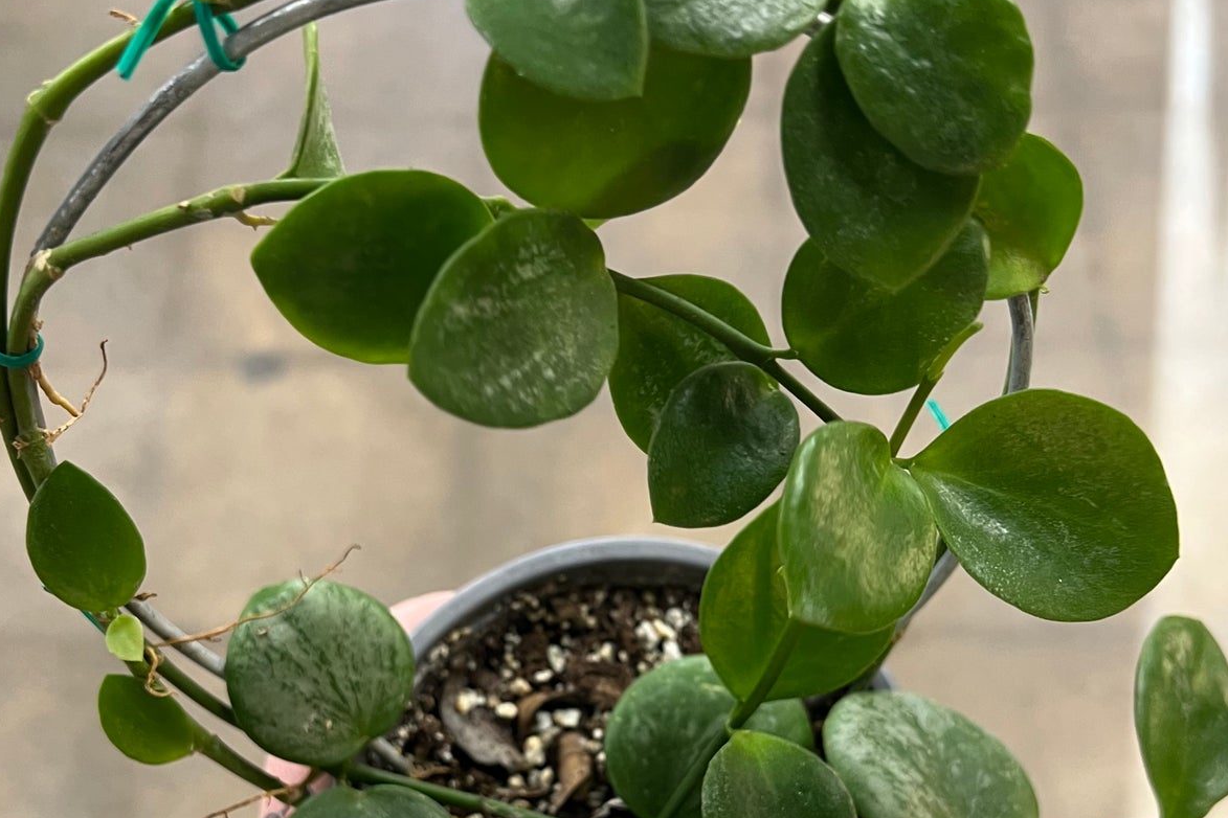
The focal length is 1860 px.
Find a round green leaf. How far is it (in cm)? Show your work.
Pixel: (1052, 502)
Edge pixels: (936, 438), (1167, 569)
Span in pixels = √((1167 − 936)² + (569 − 438)²) = 266 px
Physical span ≈ 4.1 cm
Distance from the camera = focal length × physical span ÷ span in pixels = 1860 × 4.1 ÷ 266 = 28.7 cm
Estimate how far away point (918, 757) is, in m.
0.380
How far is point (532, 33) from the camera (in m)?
0.243
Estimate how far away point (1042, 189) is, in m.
0.306
